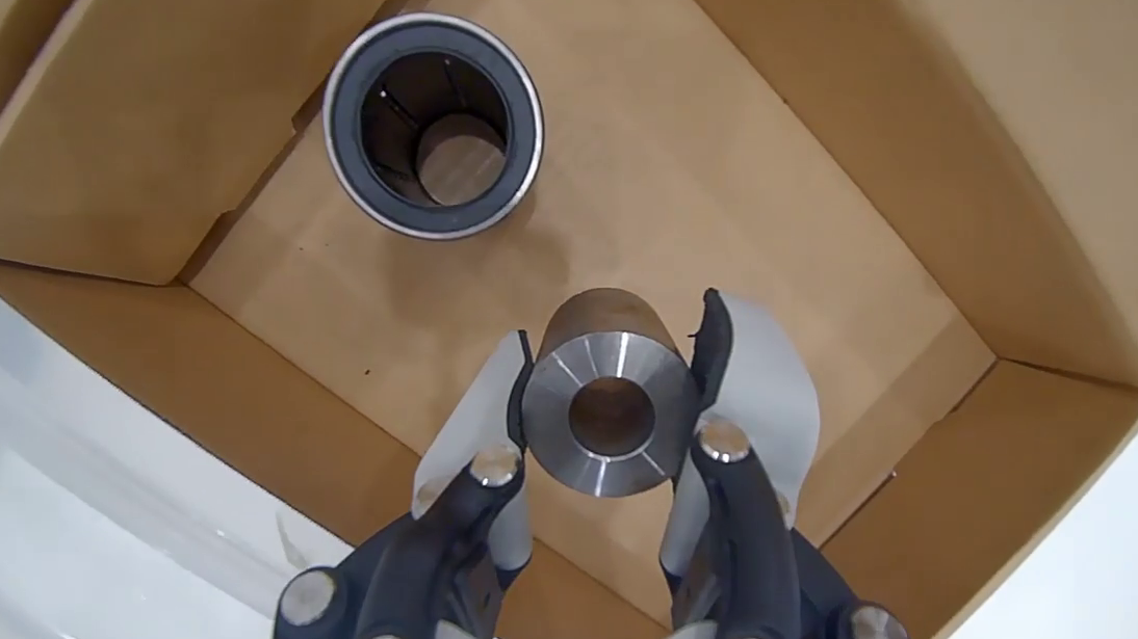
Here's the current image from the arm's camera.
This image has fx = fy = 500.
Can I get the width of the black bushing at (x=420, y=85)? I need it in inches. Number only.
2.0

Range to the metal cylinder at (x=610, y=398)? I need it in inches. Number only.
4.3

